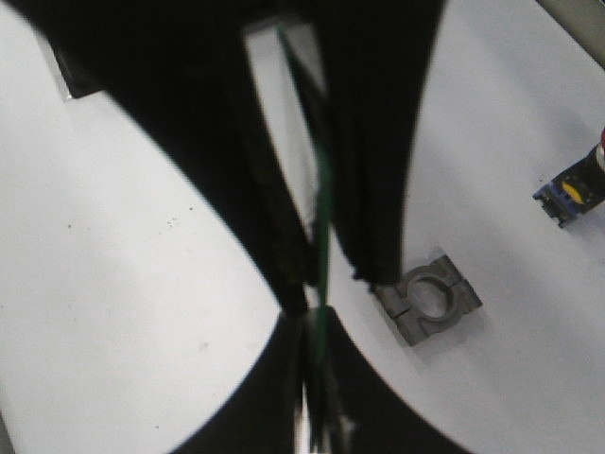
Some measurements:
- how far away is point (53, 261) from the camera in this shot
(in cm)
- Somewhere near 27.6 centimeters.
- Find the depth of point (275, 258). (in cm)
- Close to 8.0 centimeters.
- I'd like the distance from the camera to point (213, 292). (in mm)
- 275 millimeters, roughly.
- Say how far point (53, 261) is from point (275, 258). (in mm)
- 244 millimeters or so.
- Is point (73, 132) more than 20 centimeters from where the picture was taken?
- yes
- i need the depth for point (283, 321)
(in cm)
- 10.6 centimeters from the camera.
